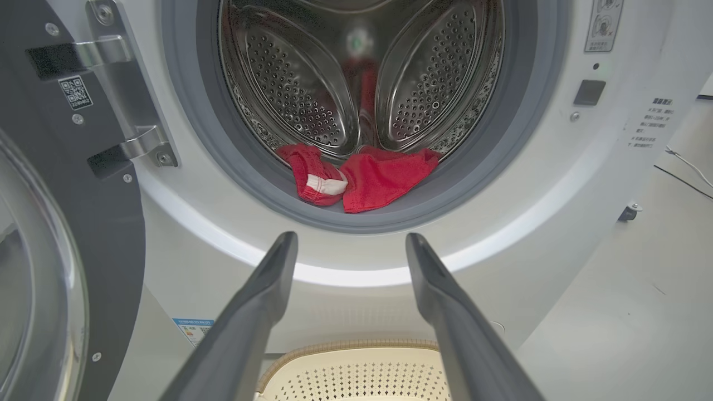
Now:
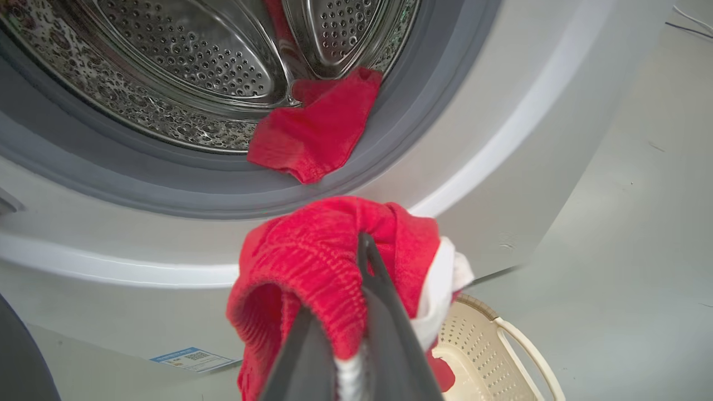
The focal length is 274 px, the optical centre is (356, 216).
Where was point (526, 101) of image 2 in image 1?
[542, 199]
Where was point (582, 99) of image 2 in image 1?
[583, 209]
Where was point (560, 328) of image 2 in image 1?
out of view
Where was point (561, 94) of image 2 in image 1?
[568, 202]
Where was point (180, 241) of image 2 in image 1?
[262, 229]
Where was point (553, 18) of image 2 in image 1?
[568, 151]
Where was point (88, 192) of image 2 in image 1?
[225, 173]
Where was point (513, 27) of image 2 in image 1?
[540, 150]
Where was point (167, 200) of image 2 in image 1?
[271, 196]
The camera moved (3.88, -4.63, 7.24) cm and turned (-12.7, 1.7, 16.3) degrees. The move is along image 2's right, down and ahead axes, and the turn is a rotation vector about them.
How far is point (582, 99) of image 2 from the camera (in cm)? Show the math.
In image 1: (583, 209)
Lens distortion: too large to triangulate
Estimated depth ≈ 21.4 cm
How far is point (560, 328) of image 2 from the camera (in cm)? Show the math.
In image 1: out of view, so can't triangulate
Estimated depth ≈ 46.9 cm
